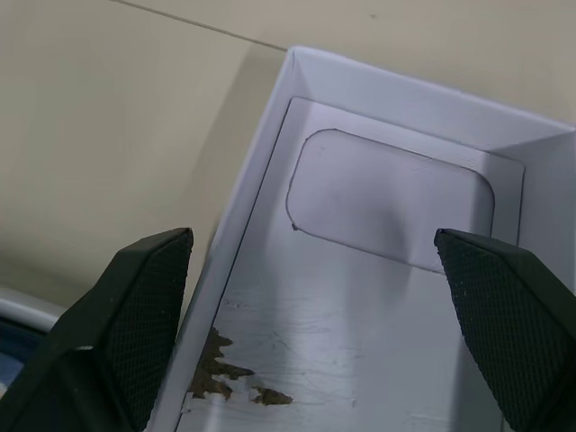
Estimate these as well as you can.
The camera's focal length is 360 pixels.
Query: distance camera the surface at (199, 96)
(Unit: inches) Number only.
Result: 5.9
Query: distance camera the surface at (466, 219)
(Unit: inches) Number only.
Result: 5.2
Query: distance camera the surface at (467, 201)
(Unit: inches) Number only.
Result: 5.3
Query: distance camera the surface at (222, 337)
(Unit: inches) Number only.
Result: 4.3
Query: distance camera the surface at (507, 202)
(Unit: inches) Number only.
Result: 5.4
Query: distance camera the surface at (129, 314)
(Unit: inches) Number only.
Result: 2.4
